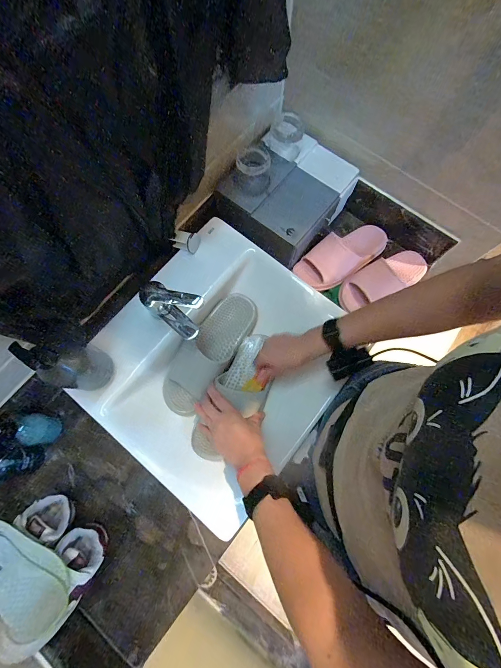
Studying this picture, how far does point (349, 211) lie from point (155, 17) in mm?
520

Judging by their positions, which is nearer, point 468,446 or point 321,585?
point 468,446

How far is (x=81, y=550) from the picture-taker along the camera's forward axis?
0.52 m

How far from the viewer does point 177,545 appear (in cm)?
59.5

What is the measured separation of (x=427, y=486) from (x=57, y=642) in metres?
0.67

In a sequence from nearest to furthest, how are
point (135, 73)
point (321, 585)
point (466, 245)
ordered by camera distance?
point (321, 585)
point (135, 73)
point (466, 245)

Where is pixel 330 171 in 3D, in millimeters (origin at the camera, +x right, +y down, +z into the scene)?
(181, -368, 676)

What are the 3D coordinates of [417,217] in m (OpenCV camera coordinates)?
(0.371, -0.259, 0.666)

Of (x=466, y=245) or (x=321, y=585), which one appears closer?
(x=321, y=585)

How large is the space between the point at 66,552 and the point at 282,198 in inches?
30.70

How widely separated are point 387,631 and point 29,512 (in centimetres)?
56.9

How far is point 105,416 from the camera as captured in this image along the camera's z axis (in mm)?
524

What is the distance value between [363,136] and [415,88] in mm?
134

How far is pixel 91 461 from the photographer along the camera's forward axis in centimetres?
63.7

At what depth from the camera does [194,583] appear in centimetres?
57.0

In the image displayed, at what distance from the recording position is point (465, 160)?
530 mm

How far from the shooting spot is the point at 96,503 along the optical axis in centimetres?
61.1

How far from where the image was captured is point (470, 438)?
0.18 meters

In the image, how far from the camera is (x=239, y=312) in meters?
0.63

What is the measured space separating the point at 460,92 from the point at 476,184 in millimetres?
155

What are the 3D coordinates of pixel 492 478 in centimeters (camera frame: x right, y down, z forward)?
(13.7, 8.2, 17.0)

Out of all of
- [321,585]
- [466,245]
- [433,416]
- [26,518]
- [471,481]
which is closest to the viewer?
[471,481]

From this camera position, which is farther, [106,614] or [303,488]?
[106,614]
